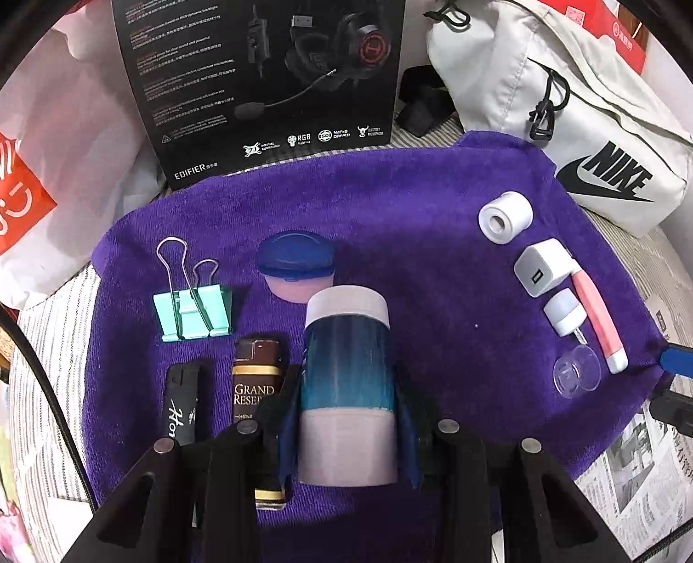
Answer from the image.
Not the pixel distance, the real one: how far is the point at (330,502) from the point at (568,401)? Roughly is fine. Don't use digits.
fourteen centimetres
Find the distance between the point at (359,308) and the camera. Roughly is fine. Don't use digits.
eleven centimetres
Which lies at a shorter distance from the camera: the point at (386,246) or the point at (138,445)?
the point at (138,445)
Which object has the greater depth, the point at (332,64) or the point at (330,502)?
the point at (332,64)
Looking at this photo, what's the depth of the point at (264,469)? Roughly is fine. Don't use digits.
six centimetres
